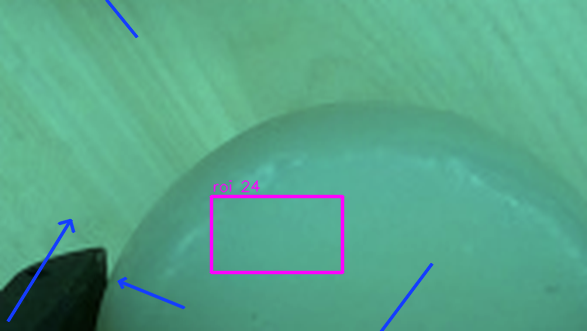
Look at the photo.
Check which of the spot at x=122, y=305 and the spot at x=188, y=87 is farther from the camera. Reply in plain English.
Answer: My answer is the spot at x=188, y=87.
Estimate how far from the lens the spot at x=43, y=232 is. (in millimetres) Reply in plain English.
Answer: Roughly 204 mm from the viewpoint.
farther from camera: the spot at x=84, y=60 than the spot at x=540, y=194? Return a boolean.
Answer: true
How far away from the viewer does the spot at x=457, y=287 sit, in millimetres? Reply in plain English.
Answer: 77 mm from the camera.
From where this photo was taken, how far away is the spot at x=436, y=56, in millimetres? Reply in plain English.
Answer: It's roughly 206 mm from the lens.
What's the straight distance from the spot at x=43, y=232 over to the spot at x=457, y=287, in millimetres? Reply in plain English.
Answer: Best guess: 153 mm.
